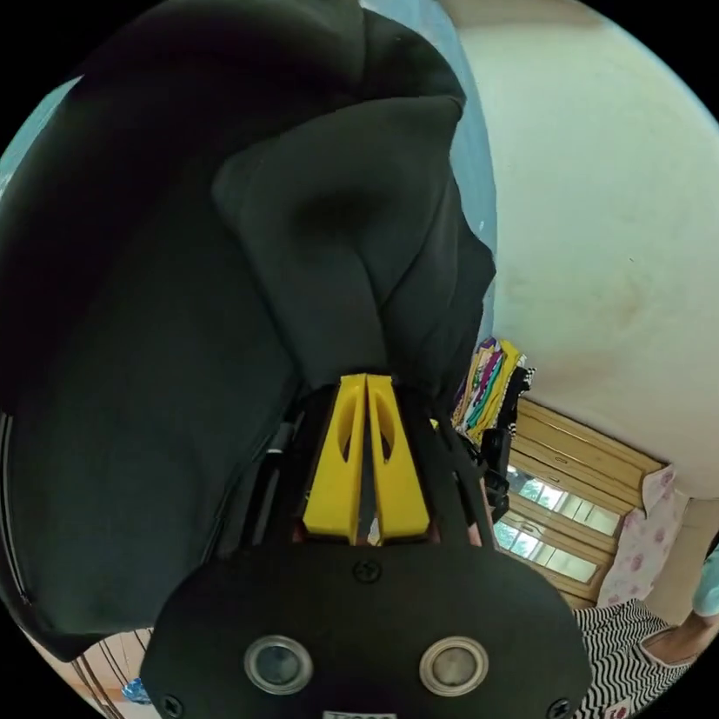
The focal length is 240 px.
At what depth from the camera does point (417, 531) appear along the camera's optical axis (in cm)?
5.7

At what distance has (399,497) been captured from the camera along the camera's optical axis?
6.5 cm

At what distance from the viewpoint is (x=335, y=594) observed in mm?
38

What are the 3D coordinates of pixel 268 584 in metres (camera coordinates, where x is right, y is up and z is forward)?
(-0.022, -0.050, 0.038)

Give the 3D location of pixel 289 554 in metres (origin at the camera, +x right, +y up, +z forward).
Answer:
(-0.017, -0.046, 0.046)

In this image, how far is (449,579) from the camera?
3.9cm

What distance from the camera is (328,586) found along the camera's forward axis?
0.128 feet

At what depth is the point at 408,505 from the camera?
2.46 inches

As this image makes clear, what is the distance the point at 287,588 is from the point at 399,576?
0.026 meters

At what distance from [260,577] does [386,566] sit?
0.099 feet

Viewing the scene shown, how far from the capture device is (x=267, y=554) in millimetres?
45

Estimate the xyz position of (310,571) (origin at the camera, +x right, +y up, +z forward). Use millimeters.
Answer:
(-12, -48, 42)

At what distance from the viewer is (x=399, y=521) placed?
5.9 centimetres

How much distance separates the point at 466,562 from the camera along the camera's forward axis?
0.042 m
